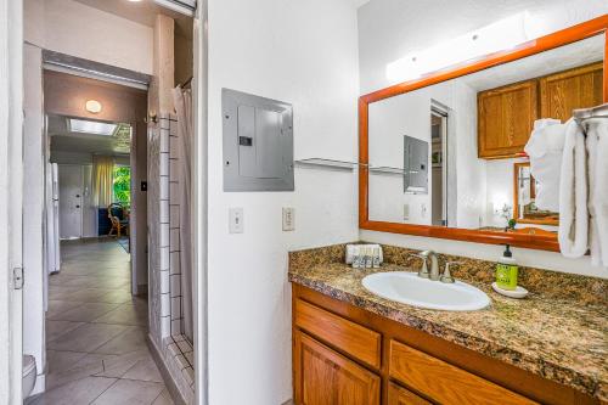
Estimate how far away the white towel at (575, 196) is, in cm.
82.4
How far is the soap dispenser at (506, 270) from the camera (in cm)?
115.6
